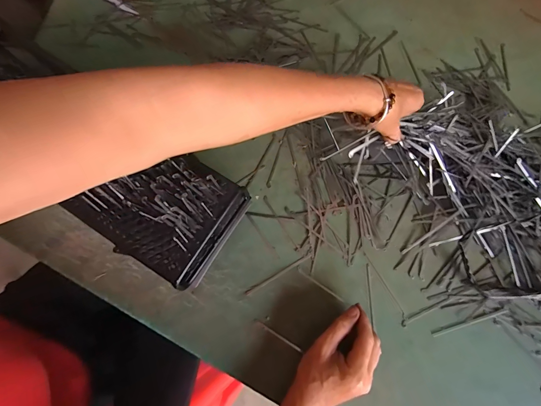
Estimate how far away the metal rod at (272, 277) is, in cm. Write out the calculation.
Opposite edges: (244, 294), (310, 255)
Real size ~ 11.0 cm
Size in the image = sqrt((310 - 244)**2 + (294 - 255)**2) = 77 px
Focal length ~ 300 px
Depth = focal length * real size / size in the image = 300 * 11.0 / 77 = 42.9 cm
